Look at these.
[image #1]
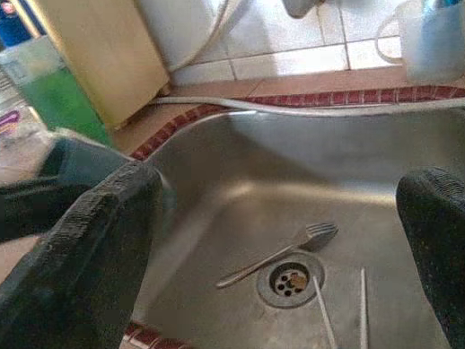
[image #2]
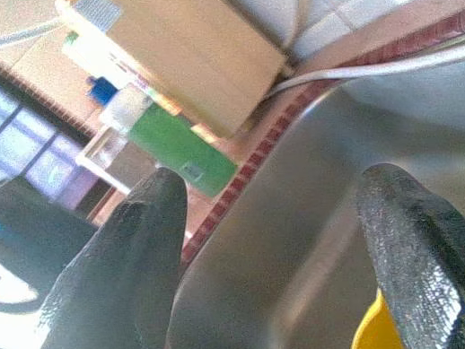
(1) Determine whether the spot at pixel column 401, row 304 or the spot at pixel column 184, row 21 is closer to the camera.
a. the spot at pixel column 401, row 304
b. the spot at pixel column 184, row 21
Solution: a
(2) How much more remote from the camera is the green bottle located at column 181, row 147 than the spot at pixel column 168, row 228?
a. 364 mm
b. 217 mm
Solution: a
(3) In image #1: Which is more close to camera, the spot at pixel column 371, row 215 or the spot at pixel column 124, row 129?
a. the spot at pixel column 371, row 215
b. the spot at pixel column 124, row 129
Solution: a
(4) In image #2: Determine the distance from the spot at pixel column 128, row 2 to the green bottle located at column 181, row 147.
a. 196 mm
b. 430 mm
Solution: a
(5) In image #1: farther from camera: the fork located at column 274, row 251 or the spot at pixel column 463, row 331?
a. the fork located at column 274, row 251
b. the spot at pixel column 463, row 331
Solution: a
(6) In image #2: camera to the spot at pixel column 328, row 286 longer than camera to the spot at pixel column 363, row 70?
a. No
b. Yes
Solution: b
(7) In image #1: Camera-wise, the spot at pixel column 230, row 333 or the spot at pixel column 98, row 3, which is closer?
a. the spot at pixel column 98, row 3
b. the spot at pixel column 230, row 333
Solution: b
